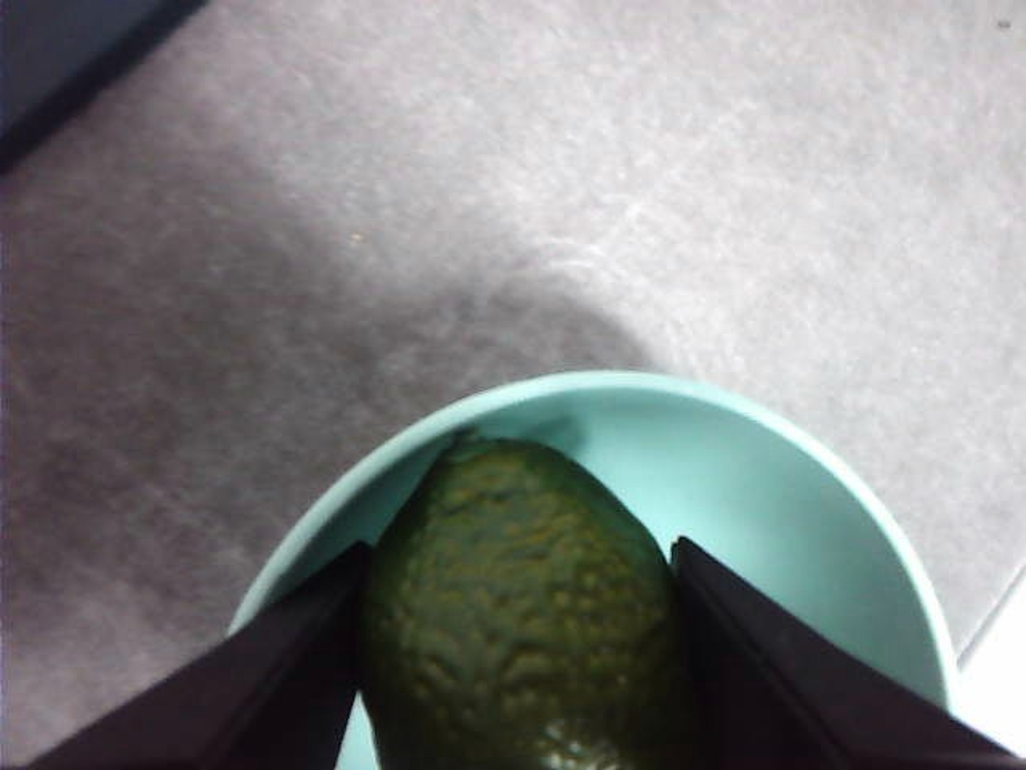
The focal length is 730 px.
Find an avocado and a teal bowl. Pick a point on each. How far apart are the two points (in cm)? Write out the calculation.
Avocado: at (521, 626), depth ≈ 8.7 cm
Teal bowl: at (707, 466), depth ≈ 14.9 cm
Difference across the image ≈ 4.0 cm
Depth difference = 14.9 - 8.7 = 6.2 cm
Distance = √(difference across the image² + depth difference²) = √(4.0² + 6.2²) = 7.4 cm
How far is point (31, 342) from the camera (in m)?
0.145
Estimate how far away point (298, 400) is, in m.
0.156
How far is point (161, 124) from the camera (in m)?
0.152
